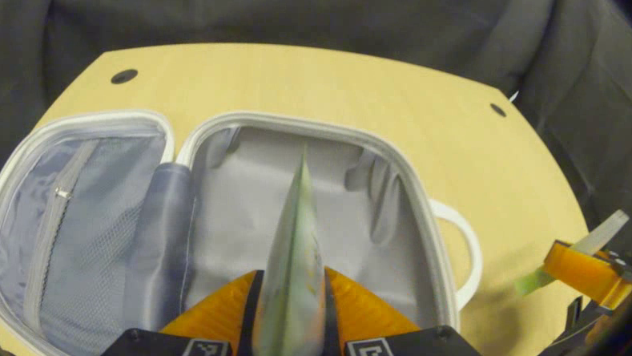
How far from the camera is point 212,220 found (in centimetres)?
23.7

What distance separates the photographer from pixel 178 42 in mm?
684

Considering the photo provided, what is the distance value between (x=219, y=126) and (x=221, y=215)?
0.113 m

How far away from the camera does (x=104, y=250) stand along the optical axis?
7.13 inches

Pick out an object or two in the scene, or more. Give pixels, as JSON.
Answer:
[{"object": "table", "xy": [340, 80]}, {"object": "bottle", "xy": [159, 248]}]

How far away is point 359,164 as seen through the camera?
0.303 m

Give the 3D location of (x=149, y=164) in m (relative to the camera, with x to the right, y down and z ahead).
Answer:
(-0.198, -0.016, 0.260)

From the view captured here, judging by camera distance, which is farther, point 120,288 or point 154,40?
point 154,40

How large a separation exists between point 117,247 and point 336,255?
0.727ft

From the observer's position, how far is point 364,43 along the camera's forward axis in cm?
74.6

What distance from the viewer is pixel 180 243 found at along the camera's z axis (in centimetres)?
18.2

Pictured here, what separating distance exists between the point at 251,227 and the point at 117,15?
1.015 metres

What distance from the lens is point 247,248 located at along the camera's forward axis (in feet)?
0.744

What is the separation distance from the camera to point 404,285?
21.1 centimetres

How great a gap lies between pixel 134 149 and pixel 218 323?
29.9cm

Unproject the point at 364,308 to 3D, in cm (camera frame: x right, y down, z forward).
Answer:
(2.3, 6.5, 9.8)

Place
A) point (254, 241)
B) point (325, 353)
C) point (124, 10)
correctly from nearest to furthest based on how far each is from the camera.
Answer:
1. point (325, 353)
2. point (254, 241)
3. point (124, 10)

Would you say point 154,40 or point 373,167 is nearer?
point 373,167
